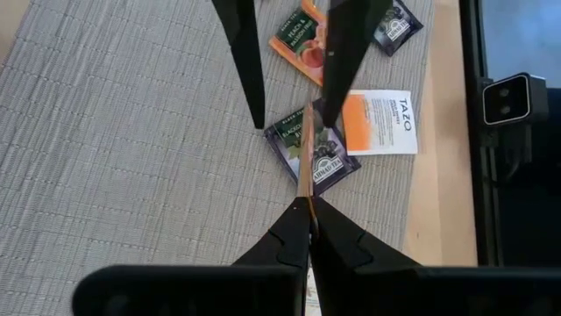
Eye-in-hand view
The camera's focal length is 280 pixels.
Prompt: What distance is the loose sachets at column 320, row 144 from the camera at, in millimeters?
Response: 258 mm.

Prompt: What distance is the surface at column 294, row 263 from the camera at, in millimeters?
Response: Roughly 59 mm from the viewpoint.

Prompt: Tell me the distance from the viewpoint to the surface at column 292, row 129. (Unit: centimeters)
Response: Roughly 25.5 cm.

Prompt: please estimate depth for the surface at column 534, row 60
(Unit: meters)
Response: About 0.335 m from the camera.

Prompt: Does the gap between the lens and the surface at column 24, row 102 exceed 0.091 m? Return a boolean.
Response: true

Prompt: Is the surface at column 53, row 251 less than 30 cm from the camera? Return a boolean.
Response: true

